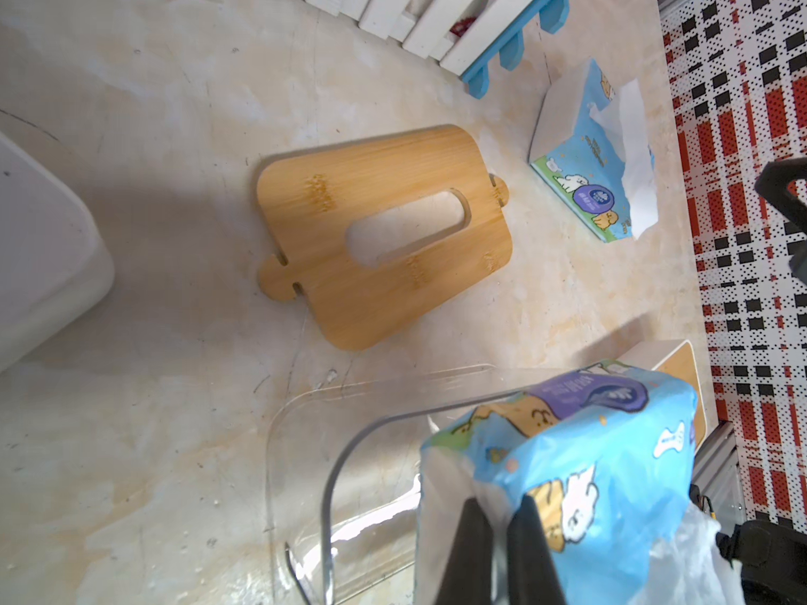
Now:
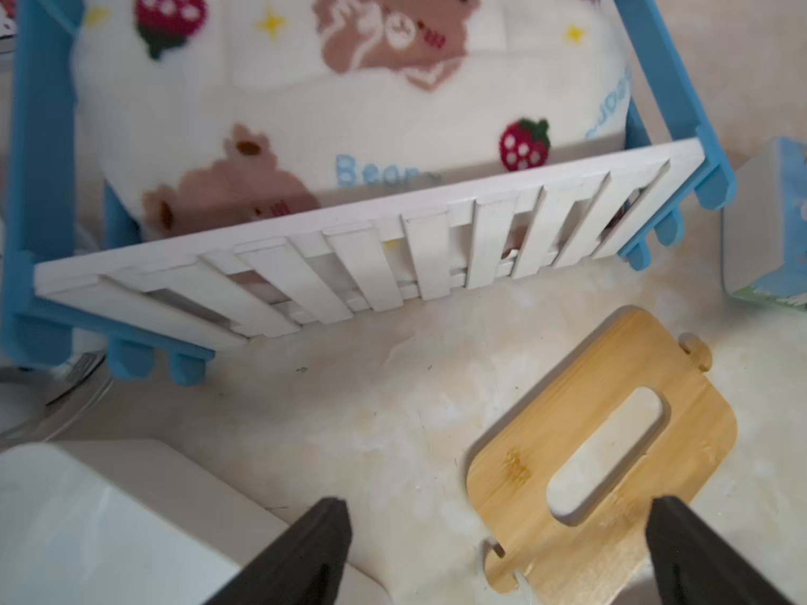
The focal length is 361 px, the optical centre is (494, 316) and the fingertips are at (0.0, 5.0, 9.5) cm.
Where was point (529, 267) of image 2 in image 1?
[380, 26]
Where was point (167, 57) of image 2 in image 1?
out of view
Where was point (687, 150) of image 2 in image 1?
out of view
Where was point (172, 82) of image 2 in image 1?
out of view
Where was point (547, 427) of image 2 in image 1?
[362, 175]
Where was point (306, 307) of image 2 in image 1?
out of view
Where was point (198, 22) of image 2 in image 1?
out of view
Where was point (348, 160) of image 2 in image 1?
out of view
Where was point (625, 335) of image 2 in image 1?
[451, 143]
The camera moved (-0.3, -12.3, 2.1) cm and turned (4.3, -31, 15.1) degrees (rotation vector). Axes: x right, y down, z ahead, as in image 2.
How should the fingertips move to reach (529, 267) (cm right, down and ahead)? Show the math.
Same point in image 1: (380, 26)
Lens distortion: small
Without the rotation = (380, 26) rotated by (-4.3, 31, -15.1) degrees = (518, 95)
Parallax in y = 95 - 267 = -172 px
Pixels from centre = 95 - 316 = -221 px
Depth = (focal length × move down - pixels from centre × move ahead) / parallax = (361 × (-12.3) - (-221) × 2.1) / (-172) = (-4440.3 - (-464.1)) / (-172) = -3976.2 / (-172) = 23.1 cm
Right of the camera ≈ 2.2 cm
Down from the camera ≈ -2.9 cm
Offset = (right, down, depth) - fingertips = (2.2, -2.9, 23.1) - (0.0, 5.0, 9.5) = (2.2, -7.9, 13.6) cm
If I closed now, would that point be between the fingertips? no
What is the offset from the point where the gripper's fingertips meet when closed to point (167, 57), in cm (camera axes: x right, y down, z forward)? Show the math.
Same point in image 1: out of view, so can't triangulate
Depth ≈ 16.7 cm
Right of the camera ≈ -15.2 cm
Down from the camera ≈ -11.3 cm
Offset = (right, down, depth) - fingertips = (-15.2, -11.3, 16.7) - (0.0, 5.0, 9.5) = (-15.2, -16.3, 7.2) cm
If I closed now, would that point be between the fingertips? no
